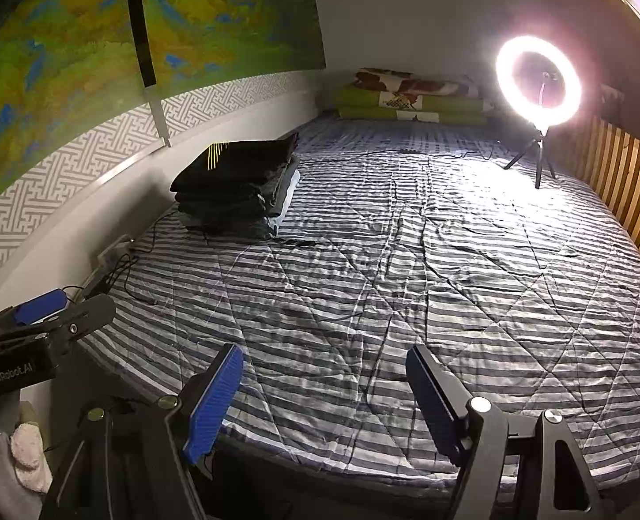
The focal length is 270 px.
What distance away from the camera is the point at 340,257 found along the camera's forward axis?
1.571 ft

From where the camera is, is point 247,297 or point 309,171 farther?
point 309,171

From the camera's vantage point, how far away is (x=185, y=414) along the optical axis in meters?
0.064

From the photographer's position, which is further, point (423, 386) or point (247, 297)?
point (247, 297)

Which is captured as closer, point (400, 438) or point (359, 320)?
point (400, 438)

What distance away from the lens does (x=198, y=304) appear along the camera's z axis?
17.46 inches

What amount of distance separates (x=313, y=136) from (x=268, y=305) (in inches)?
41.98

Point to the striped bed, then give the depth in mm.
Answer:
[410, 279], 409 mm

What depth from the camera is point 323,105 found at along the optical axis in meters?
1.789

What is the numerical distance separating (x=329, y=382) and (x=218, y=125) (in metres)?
1.033

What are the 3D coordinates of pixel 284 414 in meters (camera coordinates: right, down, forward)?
(-0.041, 0.176, 0.276)

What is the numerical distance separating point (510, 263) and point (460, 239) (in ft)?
0.351

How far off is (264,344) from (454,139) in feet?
3.652

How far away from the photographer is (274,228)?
55.9 cm

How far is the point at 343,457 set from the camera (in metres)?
0.221

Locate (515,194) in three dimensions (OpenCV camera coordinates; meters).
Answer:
(0.512, -0.182, 0.568)

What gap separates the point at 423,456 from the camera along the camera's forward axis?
20.6 centimetres

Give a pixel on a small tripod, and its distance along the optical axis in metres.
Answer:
[541, 158], 0.575 metres

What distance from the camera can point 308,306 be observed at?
401mm
